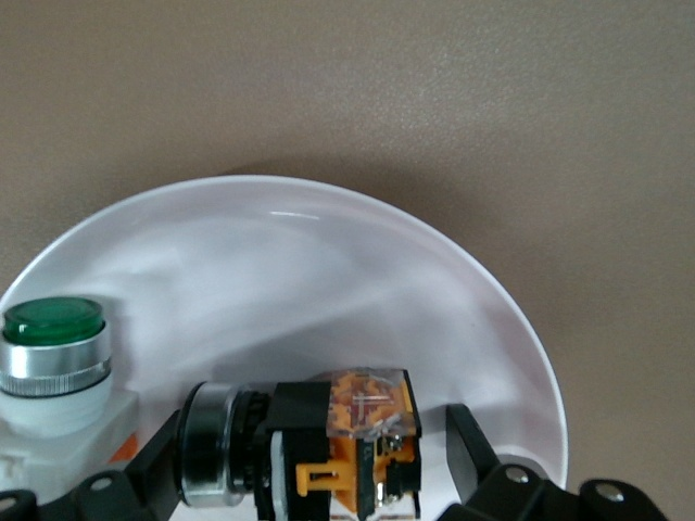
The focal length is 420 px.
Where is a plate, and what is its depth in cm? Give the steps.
Pixel: (242, 279)
Endpoints: (39, 255), (562, 405)
Size in the image = sqrt((562 - 39)**2 + (405 - 255)**2) = 544 px
True size ~ 15.8 cm
Distance from the camera = focal length * true size / size in the image = 420 * 15.8 / 544 = 12.2 cm
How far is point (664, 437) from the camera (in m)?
0.15
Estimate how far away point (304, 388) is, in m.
0.13
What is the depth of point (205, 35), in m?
0.12
